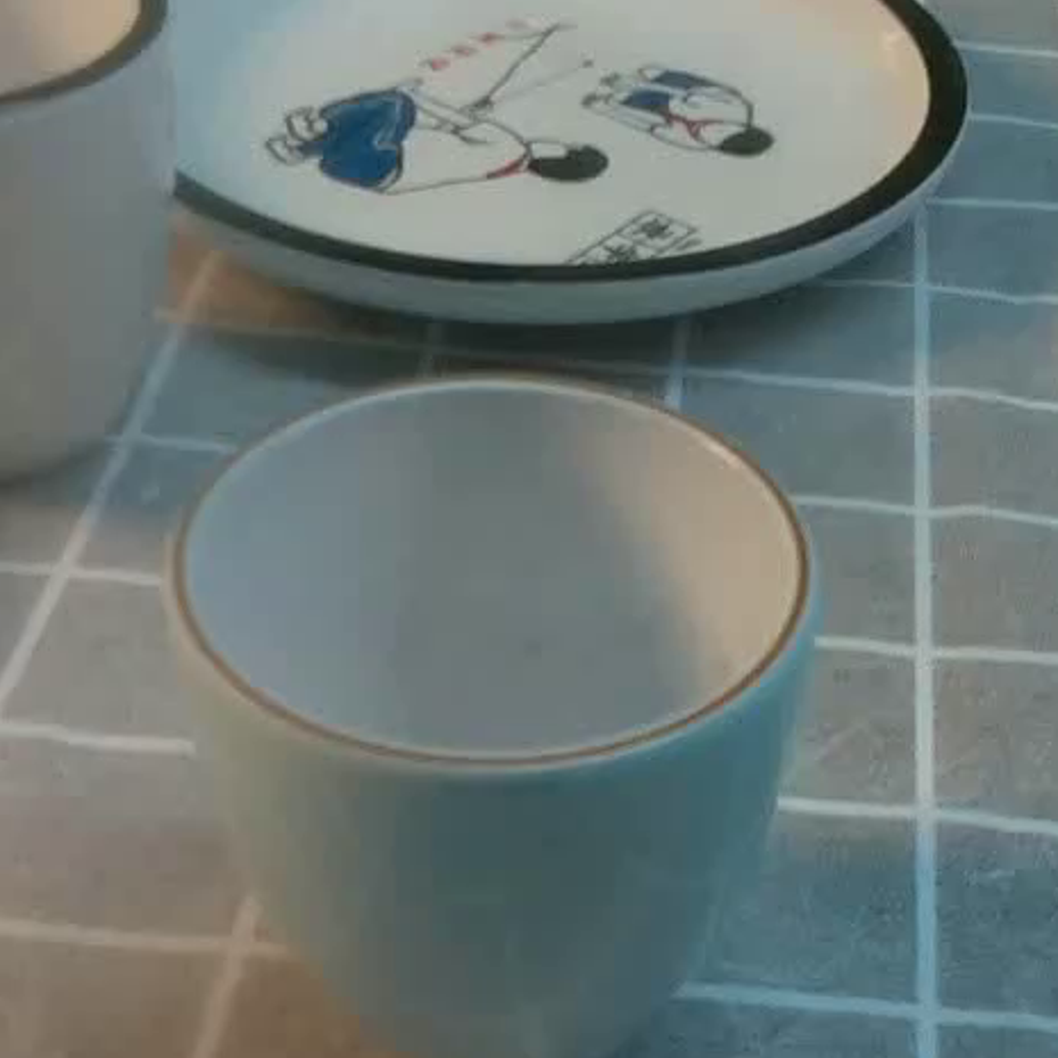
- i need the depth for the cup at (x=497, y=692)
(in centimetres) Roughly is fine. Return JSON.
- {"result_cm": 29}
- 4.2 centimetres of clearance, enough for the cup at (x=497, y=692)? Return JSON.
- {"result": false}
